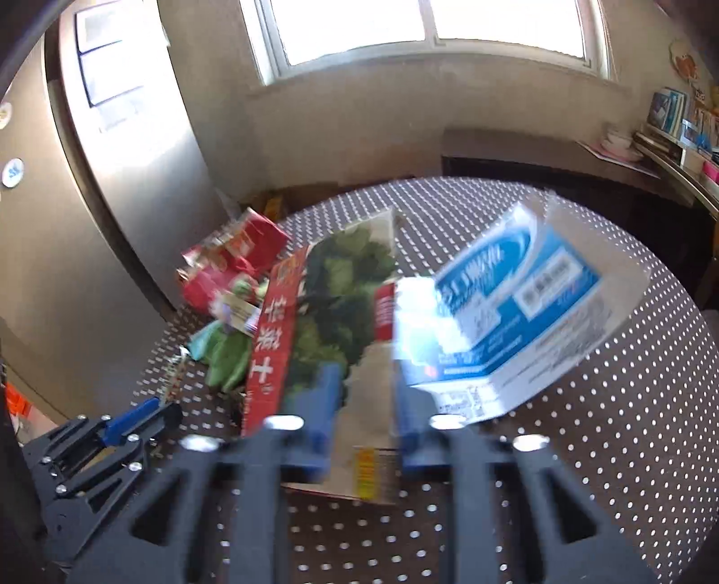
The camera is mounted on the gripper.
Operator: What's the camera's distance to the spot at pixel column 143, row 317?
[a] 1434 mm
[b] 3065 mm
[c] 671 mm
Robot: [c]
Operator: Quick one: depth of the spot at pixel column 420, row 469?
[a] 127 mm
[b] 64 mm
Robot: [b]
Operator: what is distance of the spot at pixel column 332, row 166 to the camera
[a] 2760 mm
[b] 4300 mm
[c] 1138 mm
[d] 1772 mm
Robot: [c]
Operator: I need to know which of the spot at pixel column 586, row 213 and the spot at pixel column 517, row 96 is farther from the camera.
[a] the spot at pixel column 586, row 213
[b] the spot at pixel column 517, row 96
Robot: [b]
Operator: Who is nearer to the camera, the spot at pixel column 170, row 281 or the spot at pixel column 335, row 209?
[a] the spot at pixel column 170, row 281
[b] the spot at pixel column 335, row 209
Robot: [b]
